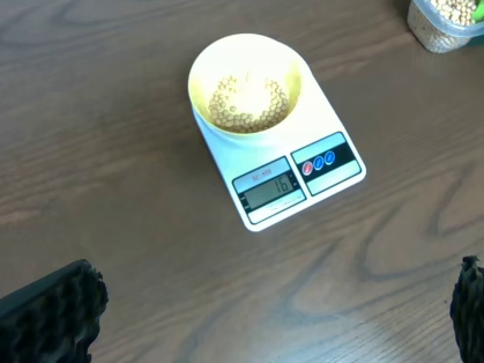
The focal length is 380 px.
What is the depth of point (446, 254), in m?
0.42
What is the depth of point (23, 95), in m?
0.46
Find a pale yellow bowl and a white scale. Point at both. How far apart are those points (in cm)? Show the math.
Pale yellow bowl: pixel (245, 56), depth ≈ 42.4 cm
White scale: pixel (291, 164), depth ≈ 42.5 cm
Offset across the image ≈ 13.3 cm
Depth offset = 42.5 - 42.4 = 0.1 cm
Straight-line distance = √(offset across the image² + depth offset²) = √(13.3² + 0.1²) = 13.3 cm
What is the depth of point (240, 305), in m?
0.39
